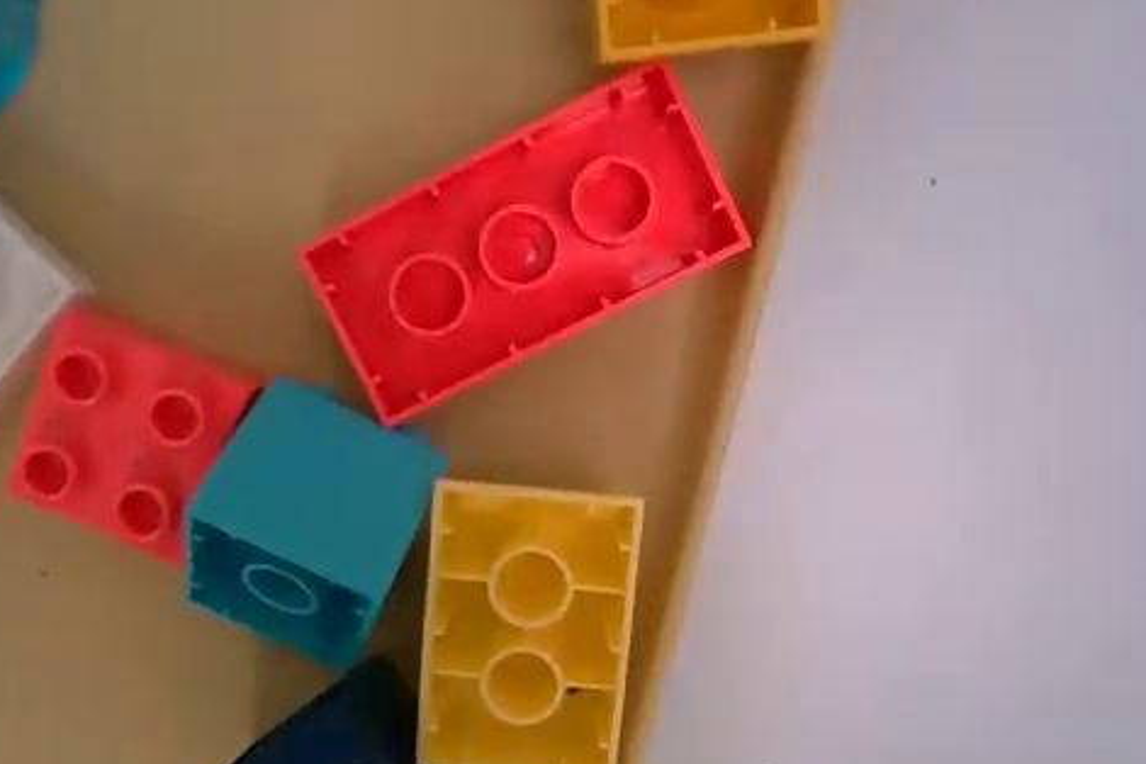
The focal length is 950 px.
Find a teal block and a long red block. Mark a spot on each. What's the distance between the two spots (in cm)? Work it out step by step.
Teal block: at (315, 524), depth ~ 14.3 cm
Long red block: at (526, 239), depth ~ 15.2 cm
Offset across the image ~ 5.5 cm
Depth offset = 15.2 - 14.3 = 0.9 cm
Straight-line distance = sqrt(offset across the image**2 + depth offset**2) = sqrt(5.5**2 + 0.9**2) = 5.6 cm
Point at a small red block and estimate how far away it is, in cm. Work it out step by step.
Location: (135, 431)
Edge pixels: (87, 526), (165, 342)
Size in pixels = sqrt((165 - 87)**2 + (526 - 342)**2) = 200 px
True size ~ 3.2 cm
Distance from the camera = focal length * true size / size in pixels = 950 * 3.2 / 200 = 15.2 cm
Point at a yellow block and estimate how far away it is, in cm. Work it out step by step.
Location: (524, 636)
Edge pixels: (425, 627), (628, 646)
Size in pixels = sqrt((628 - 425)**2 + (646 - 627)**2) = 204 px
True size ~ 3.2 cm
Distance from the camera = focal length * true size / size in pixels = 950 * 3.2 / 204 = 14.9 cm
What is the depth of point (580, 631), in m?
0.152
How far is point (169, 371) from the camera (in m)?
0.149
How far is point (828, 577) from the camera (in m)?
0.172
